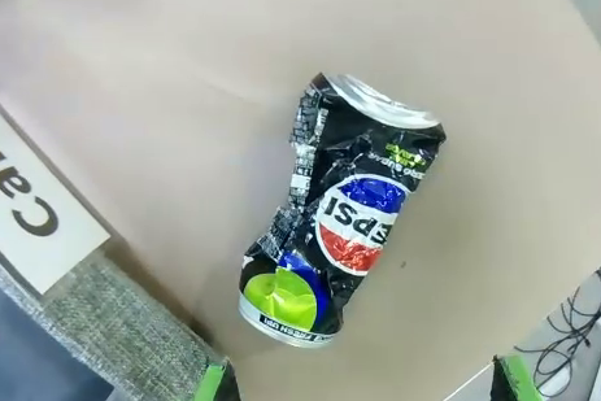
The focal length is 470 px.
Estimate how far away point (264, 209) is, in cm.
24.6
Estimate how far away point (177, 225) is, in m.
0.242
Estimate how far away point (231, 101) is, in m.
0.227
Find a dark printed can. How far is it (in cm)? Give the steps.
Location: (365, 148)
Opposite edges: (266, 332), (384, 96)
Size in the image = √((384 − 266)² + (332 − 96)²) = 264 px
Real size ≈ 11.6 cm
Distance from the camera = focal length × real size ÷ size in the image = 470 × 11.6 ÷ 264 = 20.7 cm
